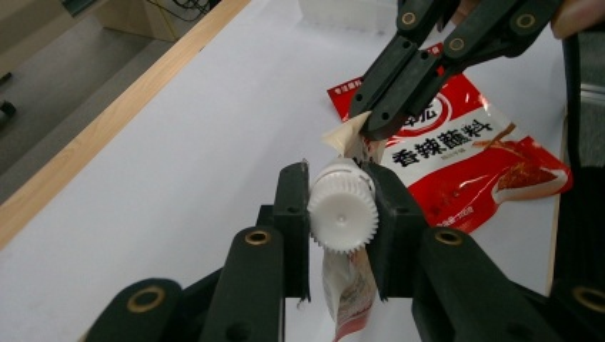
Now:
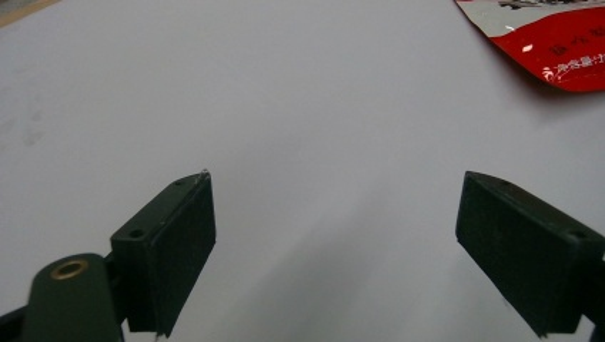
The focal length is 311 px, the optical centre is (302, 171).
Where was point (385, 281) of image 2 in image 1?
out of view
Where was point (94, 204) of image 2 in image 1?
out of view
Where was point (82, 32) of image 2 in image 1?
[74, 244]
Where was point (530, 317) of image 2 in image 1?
on the gripper
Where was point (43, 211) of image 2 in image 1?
out of view
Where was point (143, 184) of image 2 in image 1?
out of view
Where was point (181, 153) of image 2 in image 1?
out of view
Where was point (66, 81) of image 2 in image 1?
[83, 305]
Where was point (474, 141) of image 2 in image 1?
hidden
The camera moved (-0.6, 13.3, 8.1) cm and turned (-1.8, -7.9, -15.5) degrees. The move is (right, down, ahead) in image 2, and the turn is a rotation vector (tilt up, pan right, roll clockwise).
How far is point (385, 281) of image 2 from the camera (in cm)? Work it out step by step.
In image 1: out of view, so can't triangulate
Estimated depth ≈ 13.4 cm
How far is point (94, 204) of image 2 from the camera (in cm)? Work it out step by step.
In image 1: out of view, so can't triangulate
Estimated depth ≈ 17.3 cm
